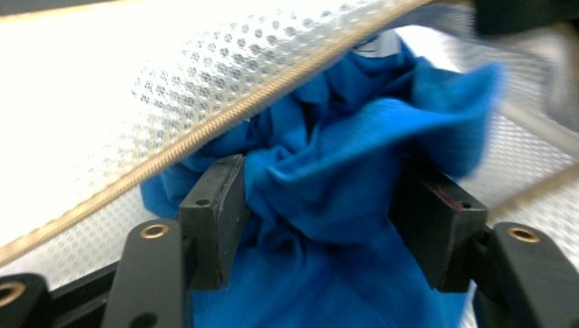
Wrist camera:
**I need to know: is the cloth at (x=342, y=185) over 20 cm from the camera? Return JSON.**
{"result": false}

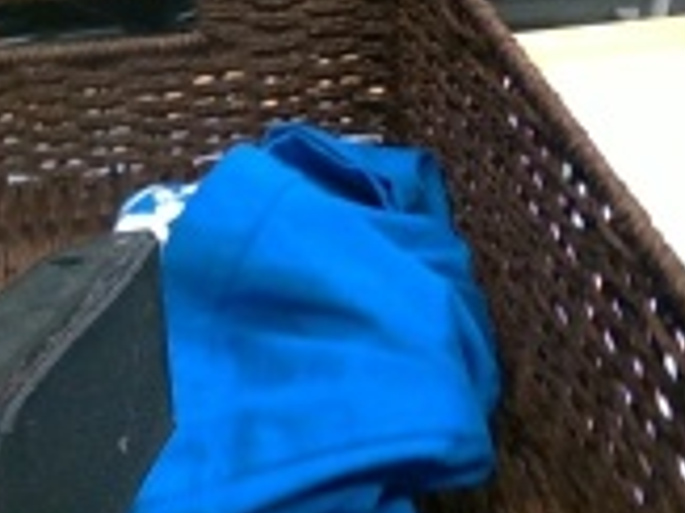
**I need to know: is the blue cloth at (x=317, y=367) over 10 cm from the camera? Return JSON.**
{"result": true}

